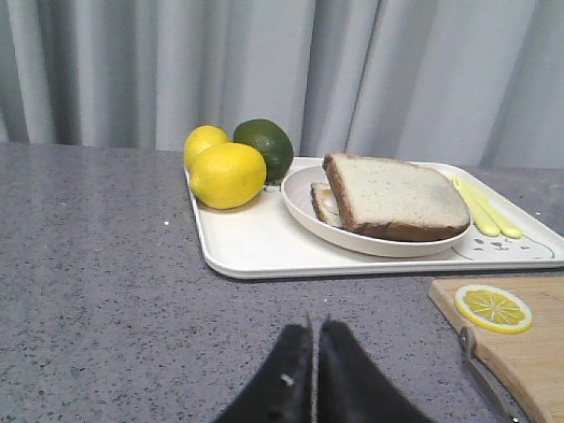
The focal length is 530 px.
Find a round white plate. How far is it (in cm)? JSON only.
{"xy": [297, 182], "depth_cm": 58.1}
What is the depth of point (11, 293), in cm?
36.7
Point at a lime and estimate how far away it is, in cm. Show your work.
Location: (259, 134)
Opposite edges: (246, 121), (286, 169)
Size in the image = sqrt((286 - 246)^2 + (169 - 121)^2) = 62 px
Actual size ≈ 6.7 cm
Depth = focal length * actual size / size in the image = 530 * 6.7 / 62 = 57.3 cm
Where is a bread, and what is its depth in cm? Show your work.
Location: (391, 199)
Opposite edges: (333, 192), (468, 209)
Size in the image = sqrt((468 - 333)^2 + (209 - 192)^2) = 136 px
Actual size ≈ 13.5 cm
Depth = focal length * actual size / size in the image = 530 * 13.5 / 136 = 52.6 cm
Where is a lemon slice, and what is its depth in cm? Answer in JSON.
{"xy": [487, 306], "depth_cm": 40.4}
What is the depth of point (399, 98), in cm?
73.2
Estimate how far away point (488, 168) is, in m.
0.770
